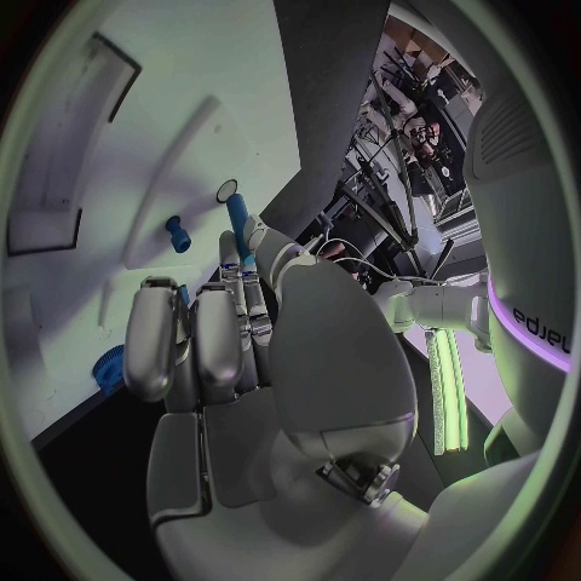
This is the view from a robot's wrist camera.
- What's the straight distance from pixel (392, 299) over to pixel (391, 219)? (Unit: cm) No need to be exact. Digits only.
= 38
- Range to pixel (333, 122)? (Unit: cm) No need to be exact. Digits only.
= 18
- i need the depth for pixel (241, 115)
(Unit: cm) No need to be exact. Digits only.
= 8
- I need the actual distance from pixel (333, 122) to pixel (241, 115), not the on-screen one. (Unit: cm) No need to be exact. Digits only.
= 16
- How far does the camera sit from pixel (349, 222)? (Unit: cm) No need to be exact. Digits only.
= 140
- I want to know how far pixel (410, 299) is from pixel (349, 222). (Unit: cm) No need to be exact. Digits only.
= 119
